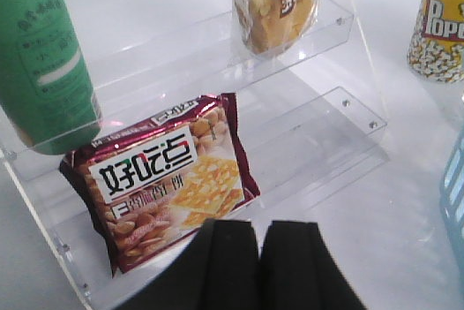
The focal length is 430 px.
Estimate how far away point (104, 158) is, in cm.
31.2
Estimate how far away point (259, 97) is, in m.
0.55
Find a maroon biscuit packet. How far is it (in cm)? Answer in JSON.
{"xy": [152, 179], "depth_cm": 33.9}
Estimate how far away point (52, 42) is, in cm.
28.0
